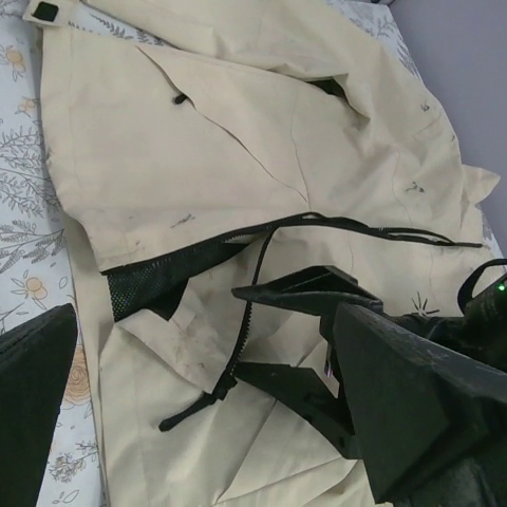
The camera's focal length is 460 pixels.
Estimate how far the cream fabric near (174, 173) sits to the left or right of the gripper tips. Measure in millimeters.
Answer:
It's 33 millimeters left.
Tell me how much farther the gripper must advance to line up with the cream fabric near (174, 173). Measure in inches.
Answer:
Around 9.7 inches forward.
